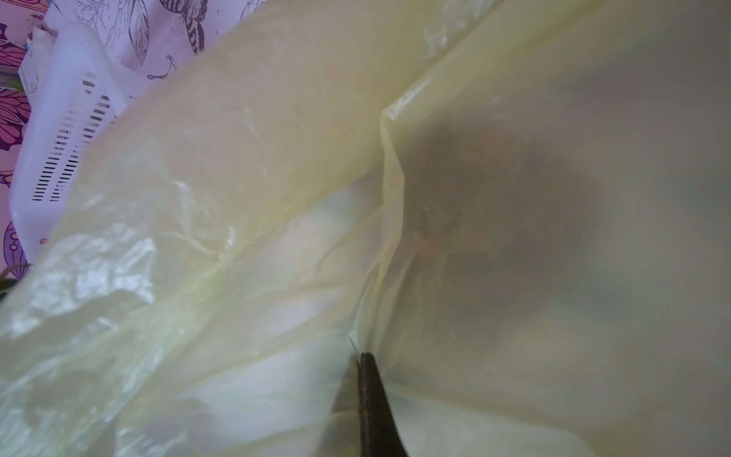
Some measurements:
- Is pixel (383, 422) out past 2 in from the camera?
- yes
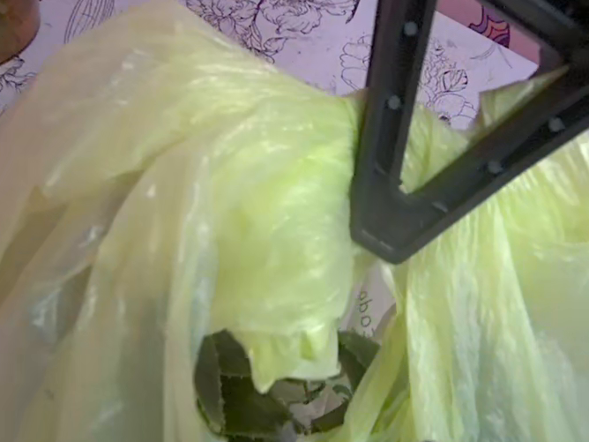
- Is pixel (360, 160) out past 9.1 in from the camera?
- no
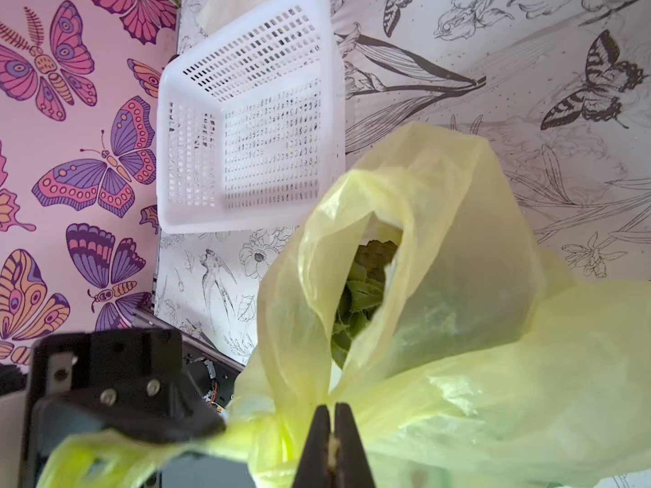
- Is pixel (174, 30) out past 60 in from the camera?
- no
